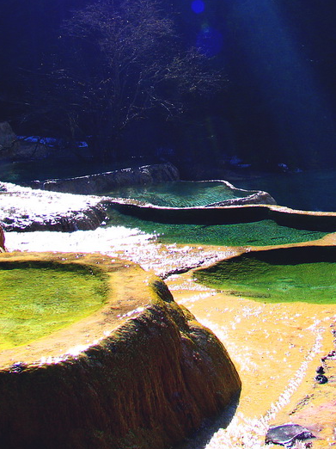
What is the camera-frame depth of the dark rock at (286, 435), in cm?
477.7
